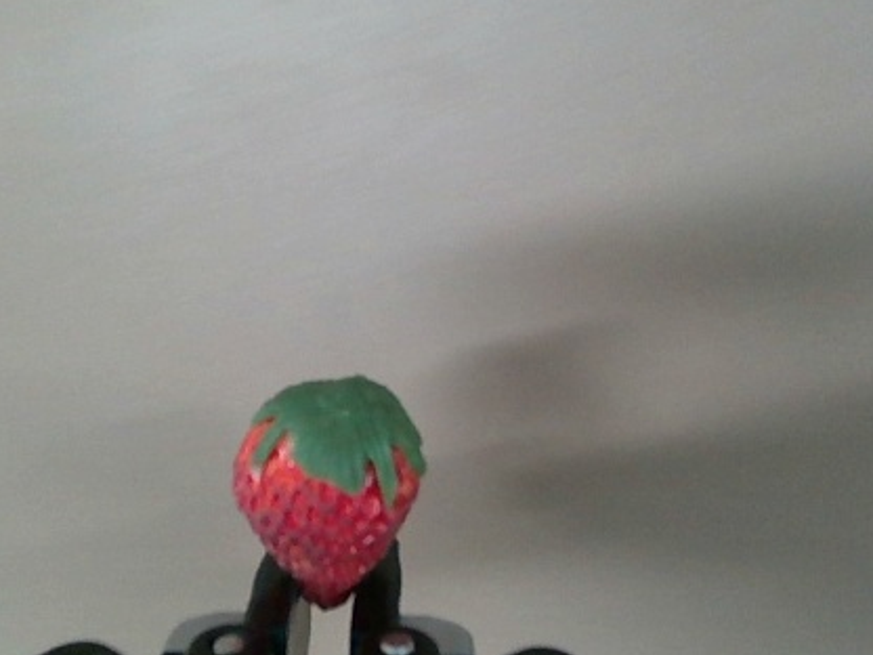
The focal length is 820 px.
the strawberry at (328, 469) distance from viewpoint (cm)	12
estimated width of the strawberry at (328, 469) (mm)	31
